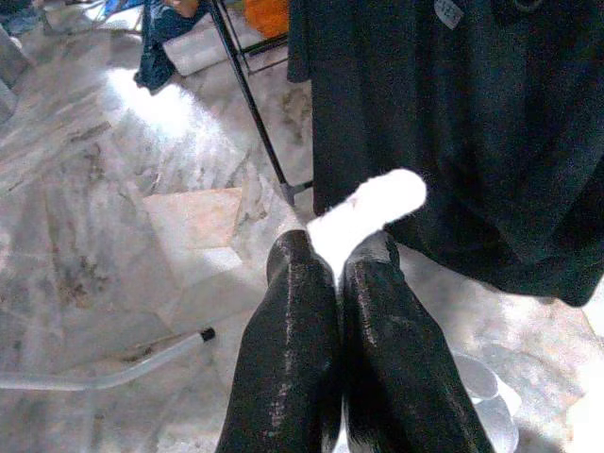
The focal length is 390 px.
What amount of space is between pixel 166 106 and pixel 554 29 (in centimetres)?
117.4

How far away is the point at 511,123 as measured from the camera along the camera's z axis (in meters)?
0.385

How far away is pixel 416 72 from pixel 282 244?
40.8 cm

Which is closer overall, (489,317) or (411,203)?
(411,203)

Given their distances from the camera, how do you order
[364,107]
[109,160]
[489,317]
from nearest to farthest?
[364,107]
[489,317]
[109,160]

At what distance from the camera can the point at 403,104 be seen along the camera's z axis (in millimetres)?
464

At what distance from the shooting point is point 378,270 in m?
0.070

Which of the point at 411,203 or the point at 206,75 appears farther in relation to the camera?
the point at 206,75

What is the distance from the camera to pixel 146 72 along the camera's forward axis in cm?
133.8

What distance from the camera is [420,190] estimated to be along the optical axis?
8.7cm

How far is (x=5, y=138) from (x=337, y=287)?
67.22 inches

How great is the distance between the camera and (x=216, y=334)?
2.593ft

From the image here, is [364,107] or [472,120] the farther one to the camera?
[364,107]

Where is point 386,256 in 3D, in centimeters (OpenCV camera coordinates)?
(1.6, 0.6, 7.6)

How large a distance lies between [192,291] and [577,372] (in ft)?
2.410

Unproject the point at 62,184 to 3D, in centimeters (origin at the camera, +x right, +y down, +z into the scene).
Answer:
(-73.3, -12.4, 113.9)

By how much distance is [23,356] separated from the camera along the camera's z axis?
2.799 ft

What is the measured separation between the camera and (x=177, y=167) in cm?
107.6

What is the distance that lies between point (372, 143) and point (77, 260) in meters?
0.818

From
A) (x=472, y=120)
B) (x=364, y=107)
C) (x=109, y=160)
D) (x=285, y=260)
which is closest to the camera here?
(x=285, y=260)

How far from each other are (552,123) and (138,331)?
827 millimetres

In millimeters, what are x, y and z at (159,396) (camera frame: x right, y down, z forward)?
(-291, 338, 748)

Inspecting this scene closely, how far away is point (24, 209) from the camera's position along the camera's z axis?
111.4cm
